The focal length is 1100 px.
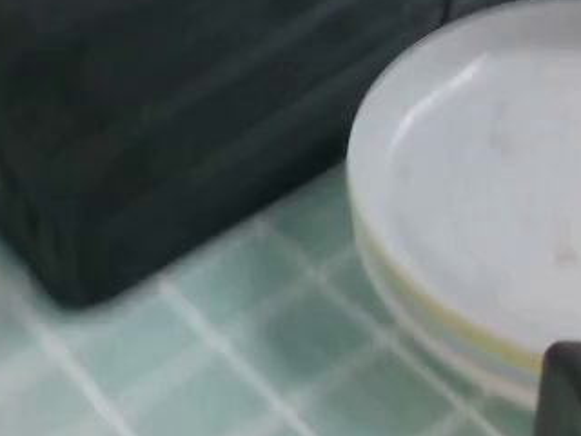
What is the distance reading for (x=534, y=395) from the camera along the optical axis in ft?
1.09

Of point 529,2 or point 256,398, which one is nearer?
point 256,398

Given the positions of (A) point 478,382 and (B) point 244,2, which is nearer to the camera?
(A) point 478,382

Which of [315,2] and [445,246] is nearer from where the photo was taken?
[445,246]

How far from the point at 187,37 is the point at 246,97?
0.06 metres

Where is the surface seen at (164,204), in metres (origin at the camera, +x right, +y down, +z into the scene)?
(-0.048, -0.005, 0.415)

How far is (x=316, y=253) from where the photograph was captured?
41.4 centimetres

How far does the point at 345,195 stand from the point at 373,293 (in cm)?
5.1

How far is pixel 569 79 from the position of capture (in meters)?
0.43

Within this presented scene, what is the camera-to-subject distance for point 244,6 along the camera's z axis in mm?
511

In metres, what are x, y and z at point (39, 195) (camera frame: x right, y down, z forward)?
(-0.092, -0.008, 0.397)

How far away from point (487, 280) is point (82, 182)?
168mm

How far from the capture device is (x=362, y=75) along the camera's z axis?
466mm

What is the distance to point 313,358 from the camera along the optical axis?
38.2 centimetres

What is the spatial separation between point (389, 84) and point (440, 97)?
0.02 meters

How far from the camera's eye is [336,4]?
1.641 ft

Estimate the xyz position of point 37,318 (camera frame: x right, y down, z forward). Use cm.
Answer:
(-9.5, 3.8, 40.9)

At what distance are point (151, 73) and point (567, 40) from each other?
0.18m

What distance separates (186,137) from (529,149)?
13.7 cm

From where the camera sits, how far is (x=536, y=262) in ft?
1.24

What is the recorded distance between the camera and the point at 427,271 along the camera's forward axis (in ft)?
1.22
